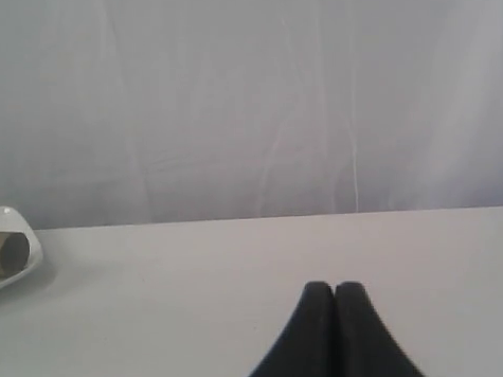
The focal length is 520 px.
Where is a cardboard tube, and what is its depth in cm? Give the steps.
Location: (9, 247)
Edges: (9, 232), (9, 275)
Size in the image = 275 - 232 = 43 px
True size ~ 4.7 cm
Depth = focal length * true size / size in the image = 520 * 4.7 / 43 = 56.8 cm
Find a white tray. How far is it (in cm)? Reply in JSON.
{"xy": [4, 219], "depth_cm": 69.4}
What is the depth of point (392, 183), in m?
0.809
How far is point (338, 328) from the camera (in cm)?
9.4
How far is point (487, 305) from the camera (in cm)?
54.0
